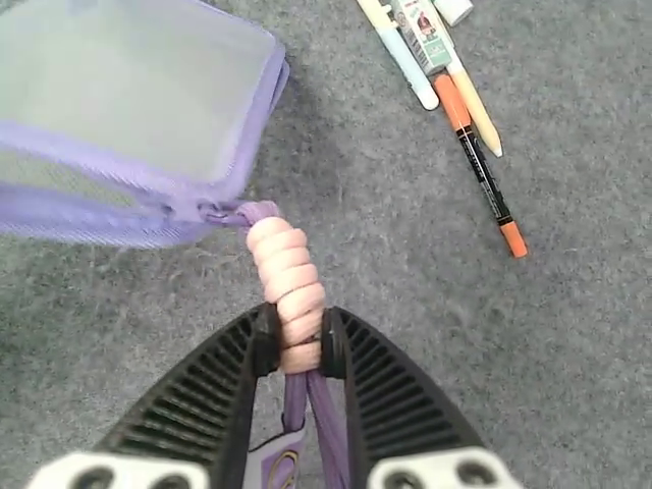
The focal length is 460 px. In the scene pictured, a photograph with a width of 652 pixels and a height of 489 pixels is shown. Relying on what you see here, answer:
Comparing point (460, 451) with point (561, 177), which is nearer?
point (460, 451)

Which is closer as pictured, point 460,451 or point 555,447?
point 460,451

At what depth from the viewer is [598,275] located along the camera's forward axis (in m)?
0.333

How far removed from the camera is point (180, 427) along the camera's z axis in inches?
3.37

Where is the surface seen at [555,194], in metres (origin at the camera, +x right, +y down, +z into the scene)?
(0.170, -0.033, 0.337)

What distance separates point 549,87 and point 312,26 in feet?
0.597

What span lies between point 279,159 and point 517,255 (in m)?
0.178

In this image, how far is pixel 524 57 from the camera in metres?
0.349

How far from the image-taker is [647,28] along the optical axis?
0.363m

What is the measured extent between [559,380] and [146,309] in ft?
0.921

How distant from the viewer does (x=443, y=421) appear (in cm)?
8.8

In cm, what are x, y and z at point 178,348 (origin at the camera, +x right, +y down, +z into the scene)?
(-9.0, 6.9, 29.3)

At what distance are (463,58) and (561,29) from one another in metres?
0.085

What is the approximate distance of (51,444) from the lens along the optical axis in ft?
0.912

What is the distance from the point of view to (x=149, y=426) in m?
0.084

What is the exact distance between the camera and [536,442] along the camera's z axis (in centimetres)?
31.3

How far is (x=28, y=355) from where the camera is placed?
0.280m

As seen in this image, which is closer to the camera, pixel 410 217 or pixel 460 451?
pixel 460 451

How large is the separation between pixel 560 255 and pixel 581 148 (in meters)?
0.083

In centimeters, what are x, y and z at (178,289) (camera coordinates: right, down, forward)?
(-9.1, 3.2, 29.6)

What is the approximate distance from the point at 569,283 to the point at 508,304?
0.049 m
